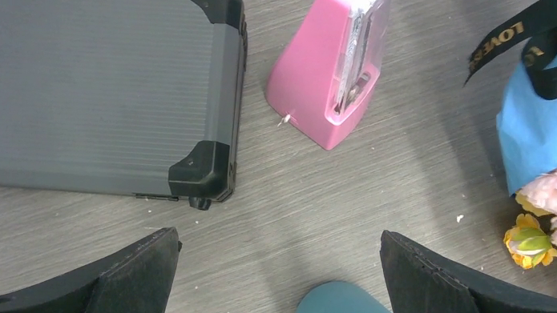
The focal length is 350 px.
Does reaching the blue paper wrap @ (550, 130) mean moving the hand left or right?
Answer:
Should be right.
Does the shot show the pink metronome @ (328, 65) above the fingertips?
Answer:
Yes.
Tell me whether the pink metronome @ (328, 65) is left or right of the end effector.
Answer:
From what I can see, right.
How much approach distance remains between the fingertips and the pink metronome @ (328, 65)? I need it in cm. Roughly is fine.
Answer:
It's 18 centimetres.
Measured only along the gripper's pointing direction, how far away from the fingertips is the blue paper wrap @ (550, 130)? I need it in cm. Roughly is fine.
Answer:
Still 14 centimetres.
